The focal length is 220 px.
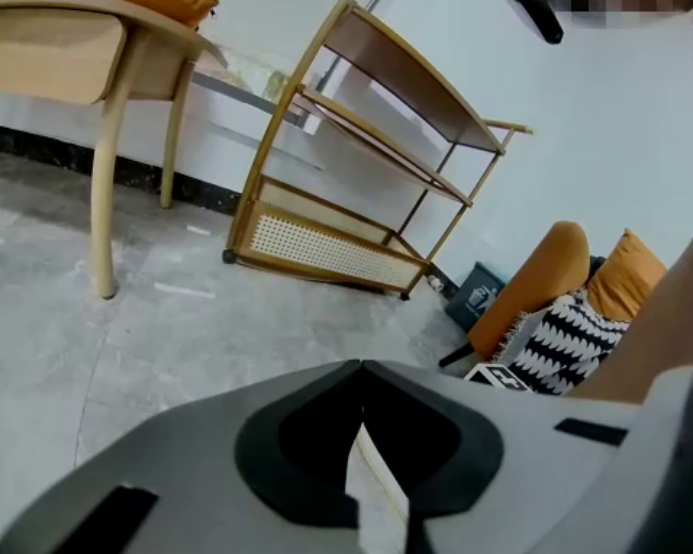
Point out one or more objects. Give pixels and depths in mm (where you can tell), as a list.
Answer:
- wooden table [48, 41]
- rattan shelf [367, 158]: 761 mm

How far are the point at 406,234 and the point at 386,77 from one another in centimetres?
73.9

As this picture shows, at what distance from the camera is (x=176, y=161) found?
553 millimetres

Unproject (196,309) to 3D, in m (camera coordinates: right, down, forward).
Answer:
(-0.300, 0.070, 0.398)

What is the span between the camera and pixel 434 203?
1.02 meters

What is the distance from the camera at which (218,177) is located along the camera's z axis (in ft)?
2.09

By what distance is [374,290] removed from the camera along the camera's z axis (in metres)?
0.83

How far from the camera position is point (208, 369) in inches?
12.84

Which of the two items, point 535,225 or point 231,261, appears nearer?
point 231,261

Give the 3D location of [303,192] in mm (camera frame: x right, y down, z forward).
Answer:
(-159, -306, 753)

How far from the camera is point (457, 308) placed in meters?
0.95

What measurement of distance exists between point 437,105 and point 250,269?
732 millimetres

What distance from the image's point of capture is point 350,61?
0.50 metres

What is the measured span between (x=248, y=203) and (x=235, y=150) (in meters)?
0.30

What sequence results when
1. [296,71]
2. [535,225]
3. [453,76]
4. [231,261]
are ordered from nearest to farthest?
[296,71], [231,261], [453,76], [535,225]

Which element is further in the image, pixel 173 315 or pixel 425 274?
pixel 425 274

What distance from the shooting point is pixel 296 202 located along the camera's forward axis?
2.528ft

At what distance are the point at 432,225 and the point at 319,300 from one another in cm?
81.5
